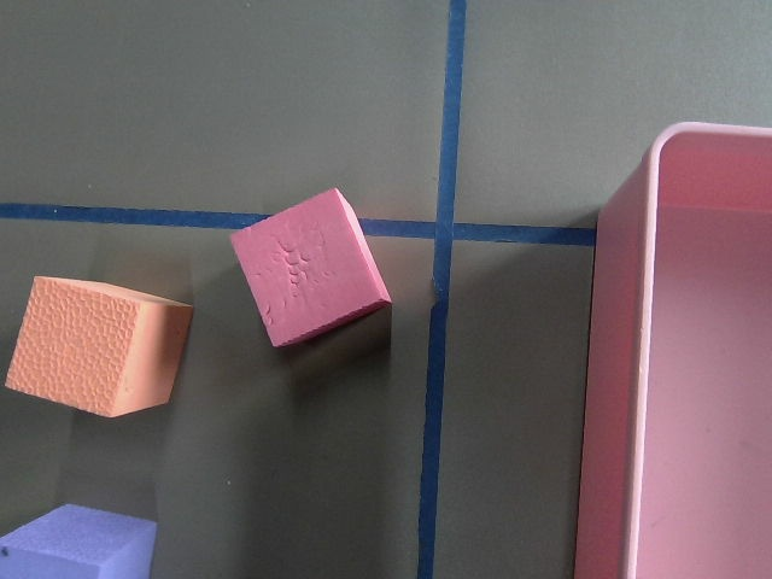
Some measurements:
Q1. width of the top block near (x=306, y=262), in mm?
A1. 61 mm

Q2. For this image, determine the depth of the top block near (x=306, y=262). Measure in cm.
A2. 27.8 cm

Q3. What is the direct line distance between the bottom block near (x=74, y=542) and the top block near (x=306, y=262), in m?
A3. 0.198 m

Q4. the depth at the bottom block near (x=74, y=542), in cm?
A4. 29.8 cm

